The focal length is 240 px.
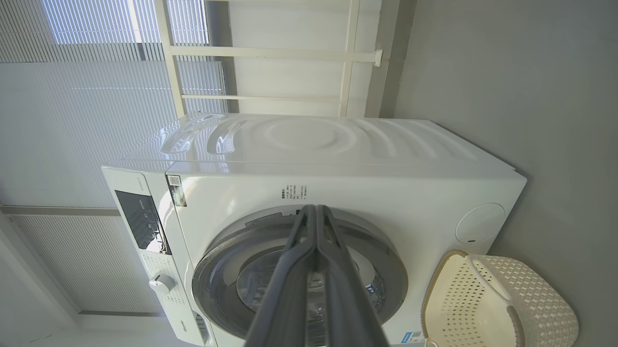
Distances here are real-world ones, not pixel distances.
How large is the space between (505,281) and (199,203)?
519mm

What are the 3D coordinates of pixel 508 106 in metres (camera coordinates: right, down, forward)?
(0.412, -0.138, 0.474)

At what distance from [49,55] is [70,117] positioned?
0.285 metres

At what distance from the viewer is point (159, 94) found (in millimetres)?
1091

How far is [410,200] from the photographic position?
1.390ft

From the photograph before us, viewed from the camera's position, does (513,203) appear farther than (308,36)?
No

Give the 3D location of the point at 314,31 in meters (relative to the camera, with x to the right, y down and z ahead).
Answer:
(0.024, -0.592, 0.974)

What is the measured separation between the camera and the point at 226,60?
1018mm

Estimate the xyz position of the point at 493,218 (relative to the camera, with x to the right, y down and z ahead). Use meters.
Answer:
(0.357, 0.087, 0.450)

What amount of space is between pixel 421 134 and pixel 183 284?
67.1 cm

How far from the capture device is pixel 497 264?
0.395 metres

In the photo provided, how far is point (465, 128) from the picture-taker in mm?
599

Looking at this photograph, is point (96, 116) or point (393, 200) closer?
point (393, 200)

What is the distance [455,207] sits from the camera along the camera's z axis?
1.428 feet

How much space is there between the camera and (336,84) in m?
1.063

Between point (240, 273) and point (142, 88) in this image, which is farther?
point (142, 88)

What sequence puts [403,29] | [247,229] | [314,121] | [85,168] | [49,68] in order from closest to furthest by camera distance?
[247,229]
[314,121]
[403,29]
[49,68]
[85,168]

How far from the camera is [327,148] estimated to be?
493mm

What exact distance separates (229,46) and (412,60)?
715mm

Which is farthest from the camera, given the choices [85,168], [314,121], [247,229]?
[85,168]

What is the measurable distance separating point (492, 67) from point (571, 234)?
0.369 metres

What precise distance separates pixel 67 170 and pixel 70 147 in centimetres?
16.1

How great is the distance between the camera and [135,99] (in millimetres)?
1100
